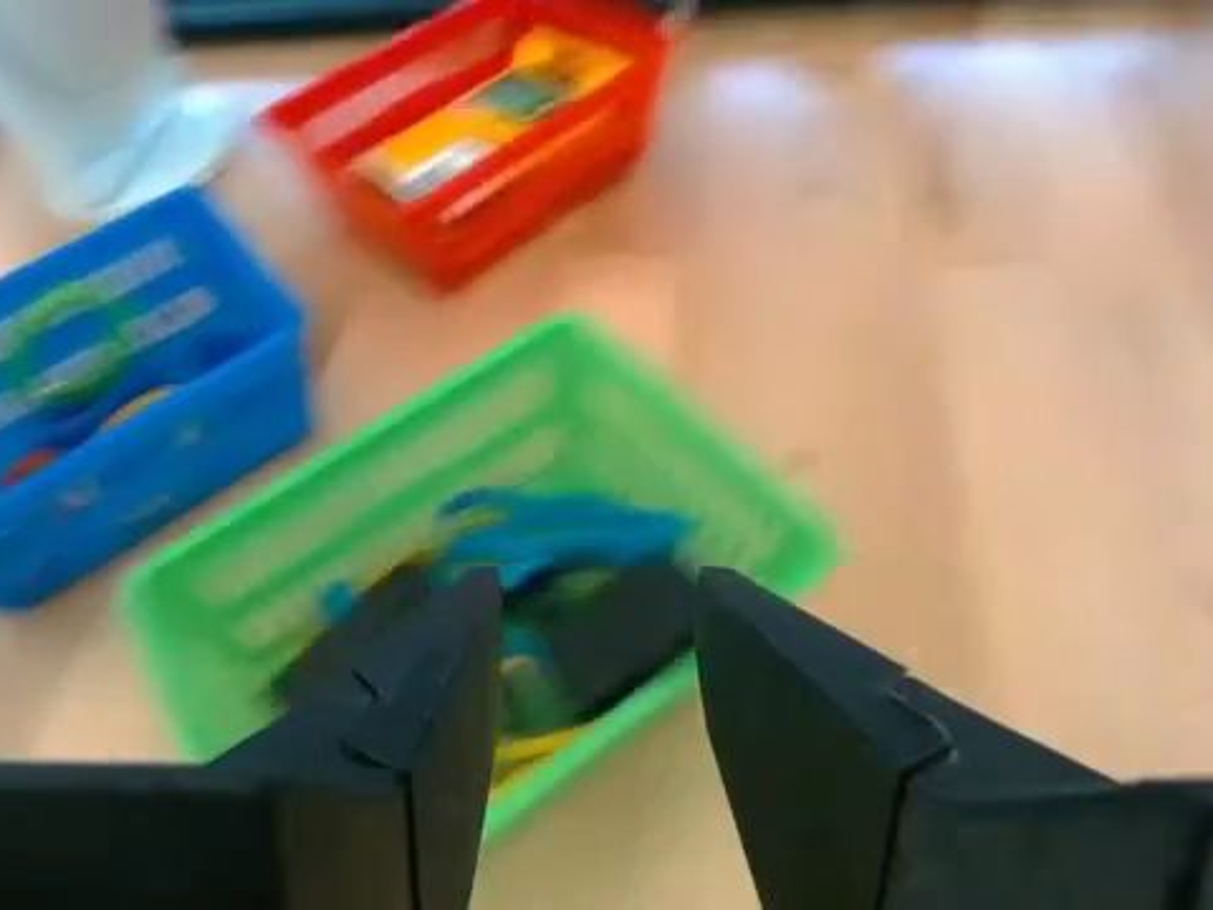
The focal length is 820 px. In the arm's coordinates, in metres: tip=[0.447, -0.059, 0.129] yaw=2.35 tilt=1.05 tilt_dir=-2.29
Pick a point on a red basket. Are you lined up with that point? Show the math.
Red basket: pixel (476, 115)
Going straight down, the gripper lands at: (627, 865)
Error right in the picture: about -0.045 m
Error up in the picture: about 0.327 m
Picture right, in the arm's axes = (cos(yaw), sin(yaw)) = (cos(2.35), sin(2.35)) = (-0.703, 0.711)
Picture up, in the arm's axes = (-sin(yaw), cos(yaw)) = (-0.711, -0.703)
Move = error right * picture right + error up * picture up = -0.045 * (-0.703, 0.711) + 0.327 * (-0.711, -0.703) = (-0.201, -0.262) m
Goal = tip + move = (0.447, -0.059) + (-0.201, -0.262) = (0.246, -0.321) m
Length of the move = sqrt((-0.201)^2 + (-0.262)^2) = 0.330 m
Lined up (within 0.02 m)? 0.330 >= 0.02, so no
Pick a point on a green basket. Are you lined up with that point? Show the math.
Green basket: pixel (438, 456)
Going straight down, the gripper lands at: (627, 865)
Error right in the picture: about -0.047 m
Error up in the picture: about 0.107 m
Picture right, in the arm's axes = (cos(yaw), sin(yaw)) = (cos(2.35), sin(2.35)) = (-0.703, 0.711)
Picture up, in the arm's axes = (-sin(yaw), cos(yaw)) = (-0.711, -0.703)
Move = error right * picture right + error up * picture up = -0.047 * (-0.703, 0.711) + 0.107 * (-0.711, -0.703) = (-0.043, -0.109) m
Goal = tip + move = (0.447, -0.059) + (-0.043, -0.109) = (0.404, -0.168) m
Length of the move = sqrt((-0.043)^2 + (-0.109)^2) = 0.117 m
Lined up (within 0.02 m)? 0.117 >= 0.02, so no
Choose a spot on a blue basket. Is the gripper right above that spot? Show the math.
Blue basket: pixel (61, 380)
Going straight down, the gripper lands at: (627, 865)
Error right in the picture: about -0.217 m
Error up in the picture: about 0.186 m
Picture right, in the arm's axes = (cos(yaw), sin(yaw)) = (cos(2.35), sin(2.35)) = (-0.703, 0.711)
Picture up, in the arm's axes = (-sin(yaw), cos(yaw)) = (-0.711, -0.703)
Move = error right * picture right + error up * picture up = -0.217 * (-0.703, 0.711) + 0.186 * (-0.711, -0.703) = (0.020, -0.285) m
Goal = tip + move = (0.447, -0.059) + (0.020, -0.285) = (0.467, -0.344) m
Length of the move = sqrt(0.020^2 + (-0.285)^2) = 0.286 m
Lined up (within 0.02 m)? 0.286 >= 0.02, so no
